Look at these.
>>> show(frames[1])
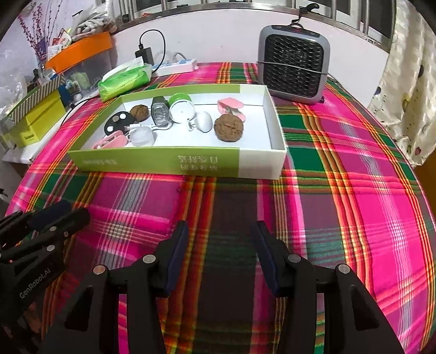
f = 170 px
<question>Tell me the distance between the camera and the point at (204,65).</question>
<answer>443 millimetres</answer>
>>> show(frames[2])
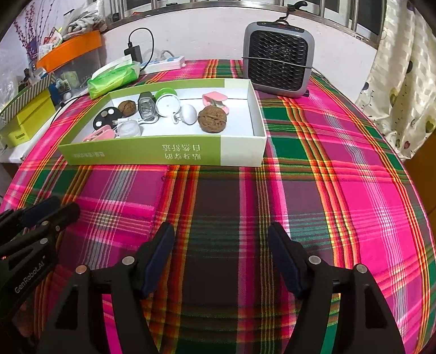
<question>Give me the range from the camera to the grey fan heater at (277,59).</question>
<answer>218 millimetres</answer>
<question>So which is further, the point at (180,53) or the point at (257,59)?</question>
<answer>the point at (180,53)</answer>
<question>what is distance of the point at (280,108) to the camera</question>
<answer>236 millimetres</answer>
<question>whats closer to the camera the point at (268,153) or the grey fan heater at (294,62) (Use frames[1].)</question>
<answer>the point at (268,153)</answer>
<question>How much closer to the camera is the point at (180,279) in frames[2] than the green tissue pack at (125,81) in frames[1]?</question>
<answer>233 millimetres</answer>
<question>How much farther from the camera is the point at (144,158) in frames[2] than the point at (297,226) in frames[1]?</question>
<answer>34 millimetres</answer>
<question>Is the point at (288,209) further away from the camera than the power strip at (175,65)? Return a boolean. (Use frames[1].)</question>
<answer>false</answer>
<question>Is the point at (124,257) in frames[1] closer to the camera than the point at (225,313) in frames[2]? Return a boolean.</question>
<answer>false</answer>
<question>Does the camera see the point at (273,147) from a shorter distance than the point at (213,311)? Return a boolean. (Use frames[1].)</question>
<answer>false</answer>
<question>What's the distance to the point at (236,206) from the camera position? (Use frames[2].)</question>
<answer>136 millimetres</answer>
